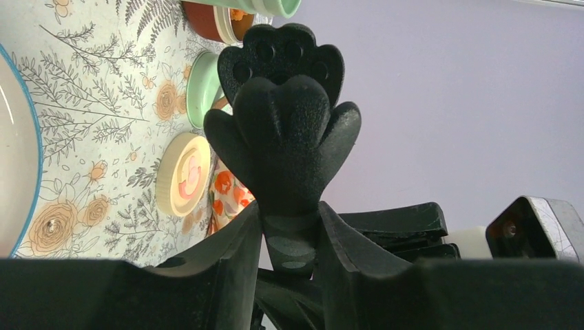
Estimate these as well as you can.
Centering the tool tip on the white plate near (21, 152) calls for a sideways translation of 6.2 in to the left.
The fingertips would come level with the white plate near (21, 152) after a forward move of 1.4 in.
